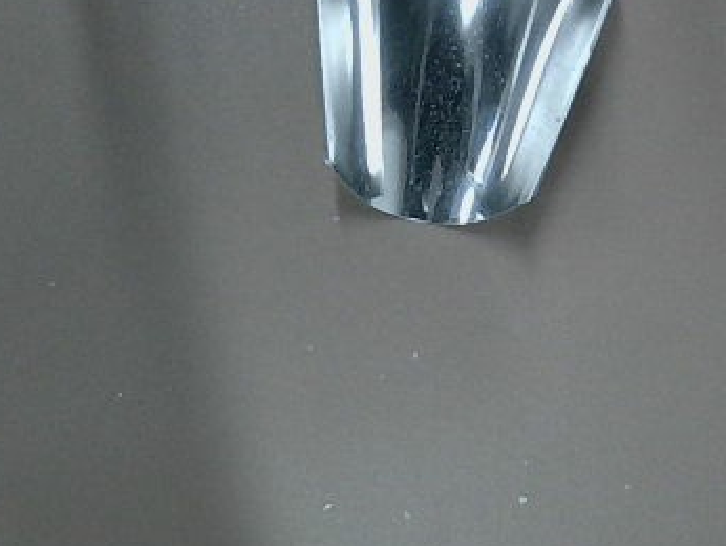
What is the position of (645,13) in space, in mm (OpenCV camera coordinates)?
(96, -88, 329)

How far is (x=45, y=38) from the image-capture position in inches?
13.04

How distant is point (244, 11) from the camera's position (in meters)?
0.33

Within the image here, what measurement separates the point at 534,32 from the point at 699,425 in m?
0.15

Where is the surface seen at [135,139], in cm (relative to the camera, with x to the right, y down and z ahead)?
(-7.6, -4.5, 33.2)

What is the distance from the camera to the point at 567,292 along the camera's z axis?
33.1cm

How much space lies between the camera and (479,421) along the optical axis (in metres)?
0.33

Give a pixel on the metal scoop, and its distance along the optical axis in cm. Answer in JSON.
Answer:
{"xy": [471, 13], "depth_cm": 30.6}

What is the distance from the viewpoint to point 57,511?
334 mm

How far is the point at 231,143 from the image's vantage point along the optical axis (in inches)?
13.05

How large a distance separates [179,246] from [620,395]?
0.524 ft

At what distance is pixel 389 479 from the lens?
0.33m

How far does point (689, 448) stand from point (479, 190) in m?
0.12

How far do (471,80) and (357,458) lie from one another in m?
0.13

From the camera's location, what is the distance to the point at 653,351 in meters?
0.33
